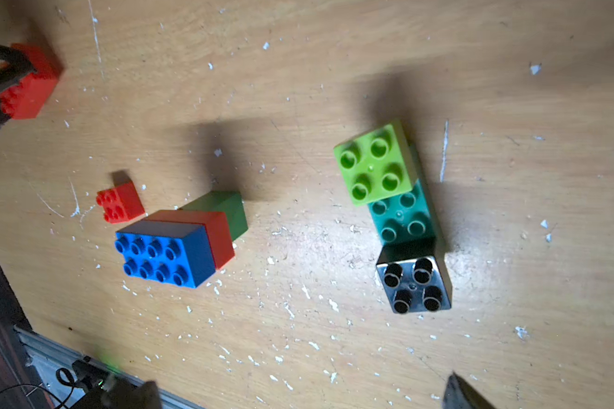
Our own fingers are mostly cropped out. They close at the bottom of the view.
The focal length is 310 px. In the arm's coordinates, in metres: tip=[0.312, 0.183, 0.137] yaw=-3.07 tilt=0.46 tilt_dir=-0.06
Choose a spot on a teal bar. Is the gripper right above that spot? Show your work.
Teal bar: pixel (403, 219)
Spot straight below the gripper: (377, 242)
Offset right in the image ≈ 0.012 m
Offset up in the image ≈ 0.015 m
Image right, in the arm's axes = (cos(yaw), sin(yaw)) = (cos(-3.07), sin(-3.07)) = (-0.997, -0.072)
Image up, in the arm's axes = (-sin(yaw), cos(yaw)) = (0.072, -0.997)
Move = offset right · image right + offset up · image up = 0.012 · (-0.997, -0.072) + 0.015 · (0.072, -0.997) = (-0.011, -0.016) m
New position = tip + move = (0.312, 0.183) + (-0.011, -0.016) = (0.301, 0.167) m
Distance to move = √((-0.011)² + (-0.016)²) = 0.019 m
Lined up (within 0.02 m)? 0.019 < 0.02, so yes
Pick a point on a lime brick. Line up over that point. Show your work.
Lime brick: pixel (372, 164)
Spot straight below the gripper: (377, 242)
Offset right in the image ≈ -0.004 m
Offset up in the image ≈ 0.047 m
Image right, in the arm's axes = (cos(yaw), sin(yaw)) = (cos(-3.07), sin(-3.07)) = (-0.997, -0.072)
Image up, in the arm's axes = (-sin(yaw), cos(yaw)) = (0.072, -0.997)
Move = offset right · image right + offset up · image up = -0.004 · (-0.997, -0.072) + 0.047 · (0.072, -0.997) = (0.007, -0.047) m
New position = tip + move = (0.312, 0.183) + (0.007, -0.047) = (0.319, 0.136) m
Distance to move = √(0.007² + (-0.047)²) = 0.048 m
Lined up already (within 0.02 m)? 0.048 ≥ 0.02, so no
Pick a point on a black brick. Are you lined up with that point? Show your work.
Black brick: pixel (414, 283)
Spot straight below the gripper: (377, 242)
Offset right in the image ≈ 0.024 m
Offset up in the image ≈ -0.011 m
Image right, in the arm's axes = (cos(yaw), sin(yaw)) = (cos(-3.07), sin(-3.07)) = (-0.997, -0.072)
Image up, in the arm's axes = (-sin(yaw), cos(yaw)) = (0.072, -0.997)
Move = offset right · image right + offset up · image up = 0.024 · (-0.997, -0.072) + (-0.011) · (0.072, -0.997) = (-0.025, 0.009) m
New position = tip + move = (0.312, 0.183) + (-0.025, 0.009) = (0.287, 0.192) m
Distance to move = √((-0.025)² + 0.009²) = 0.027 m
Lined up (within 0.02 m)? 0.027 ≥ 0.02, so no
